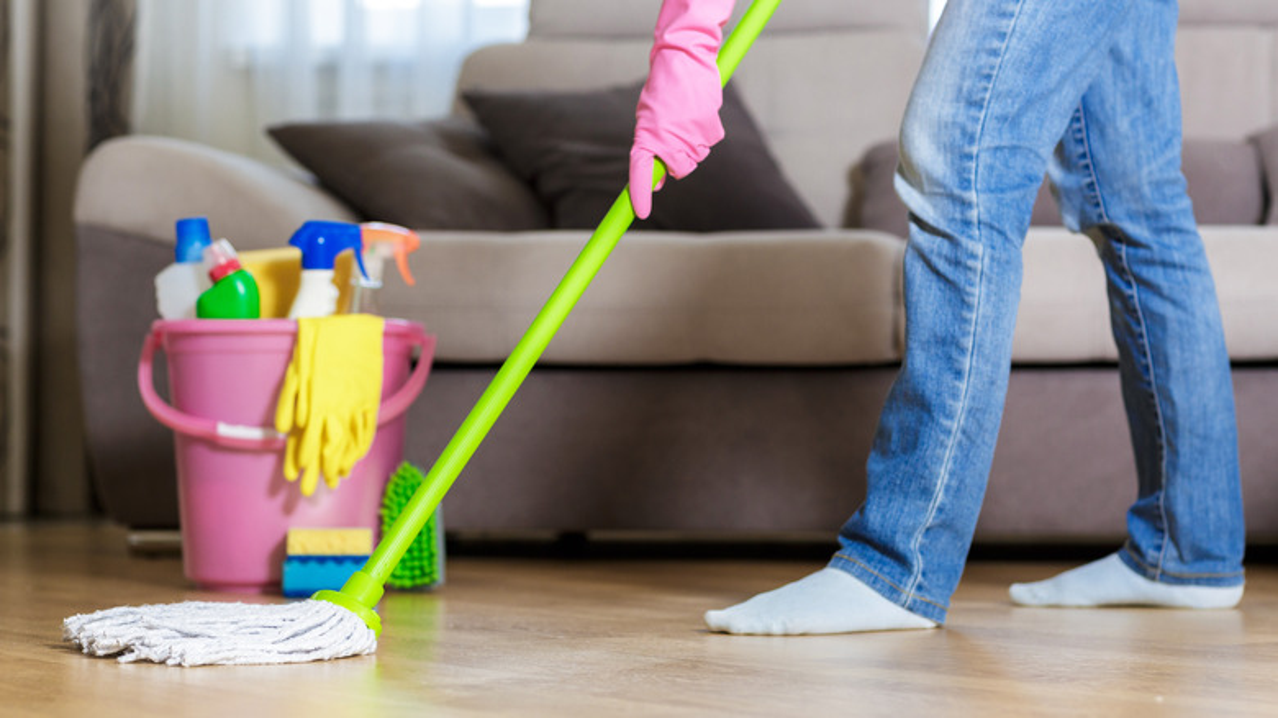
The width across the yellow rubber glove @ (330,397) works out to 0.11 meters.
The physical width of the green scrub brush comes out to 0.07 meters.
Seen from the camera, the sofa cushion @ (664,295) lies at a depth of 2.75 meters.
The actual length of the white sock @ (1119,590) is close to 0.24 meters.
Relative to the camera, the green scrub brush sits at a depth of 2.44 meters.
